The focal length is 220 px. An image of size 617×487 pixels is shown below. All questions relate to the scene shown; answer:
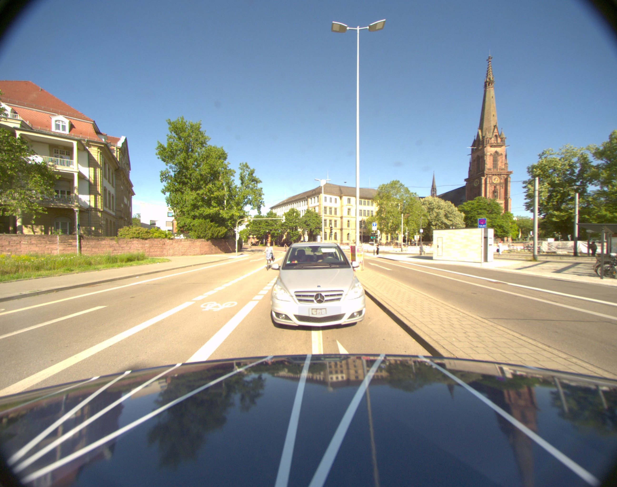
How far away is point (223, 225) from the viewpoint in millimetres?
33319

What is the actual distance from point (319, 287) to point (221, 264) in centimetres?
1740

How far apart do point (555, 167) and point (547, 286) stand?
52137mm

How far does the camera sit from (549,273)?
12067 mm

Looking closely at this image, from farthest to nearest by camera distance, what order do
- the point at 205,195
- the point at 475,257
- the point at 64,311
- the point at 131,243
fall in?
1. the point at 205,195
2. the point at 131,243
3. the point at 475,257
4. the point at 64,311

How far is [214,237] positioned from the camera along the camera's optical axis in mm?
32272

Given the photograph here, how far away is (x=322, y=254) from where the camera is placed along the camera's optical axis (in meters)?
5.32

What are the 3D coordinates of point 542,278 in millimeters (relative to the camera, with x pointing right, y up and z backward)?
(10923, -1534, -10179)

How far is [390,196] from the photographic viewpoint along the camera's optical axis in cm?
6499

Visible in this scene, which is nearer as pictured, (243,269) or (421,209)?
(243,269)

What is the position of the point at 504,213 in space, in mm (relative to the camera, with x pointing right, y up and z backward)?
(71128, 11705, -79177)

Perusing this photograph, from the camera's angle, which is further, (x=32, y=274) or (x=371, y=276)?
(x=32, y=274)

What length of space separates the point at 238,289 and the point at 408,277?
7826 mm

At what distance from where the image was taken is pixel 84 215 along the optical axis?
2909 cm

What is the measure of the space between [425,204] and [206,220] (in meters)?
64.1

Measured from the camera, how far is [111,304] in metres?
6.52

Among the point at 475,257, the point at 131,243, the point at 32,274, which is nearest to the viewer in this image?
the point at 32,274

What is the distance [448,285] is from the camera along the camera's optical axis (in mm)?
8706

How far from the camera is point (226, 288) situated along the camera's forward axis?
339 inches

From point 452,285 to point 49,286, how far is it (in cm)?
1632

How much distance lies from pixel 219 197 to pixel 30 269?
22313 millimetres

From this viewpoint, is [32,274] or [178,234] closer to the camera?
[32,274]

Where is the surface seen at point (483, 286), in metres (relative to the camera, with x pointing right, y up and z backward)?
(6.91, -1.61, -8.64)
